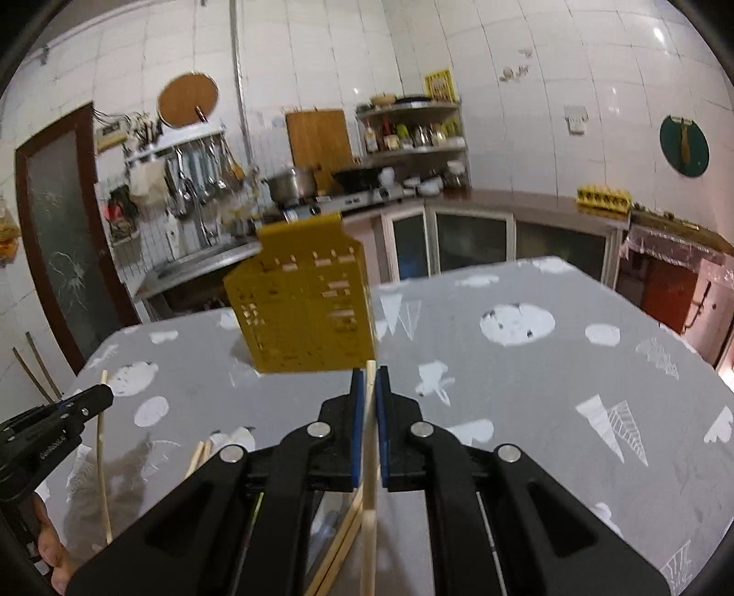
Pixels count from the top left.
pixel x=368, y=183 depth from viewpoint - 149.5 cm
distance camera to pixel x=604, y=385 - 21.0 cm
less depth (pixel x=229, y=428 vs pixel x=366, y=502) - pixel x=366, y=502
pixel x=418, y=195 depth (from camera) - 165.5 cm
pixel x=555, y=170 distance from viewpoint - 129.4 cm
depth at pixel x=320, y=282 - 27.7 cm
